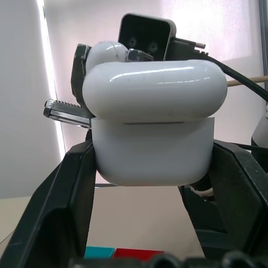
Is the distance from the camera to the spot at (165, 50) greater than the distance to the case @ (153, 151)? yes
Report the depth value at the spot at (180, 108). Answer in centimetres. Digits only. 7.2
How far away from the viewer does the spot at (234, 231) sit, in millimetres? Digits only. 71
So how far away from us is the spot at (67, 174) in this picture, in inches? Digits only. 2.7
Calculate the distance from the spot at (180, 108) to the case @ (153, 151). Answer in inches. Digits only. 0.9
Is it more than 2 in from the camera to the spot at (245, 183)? yes
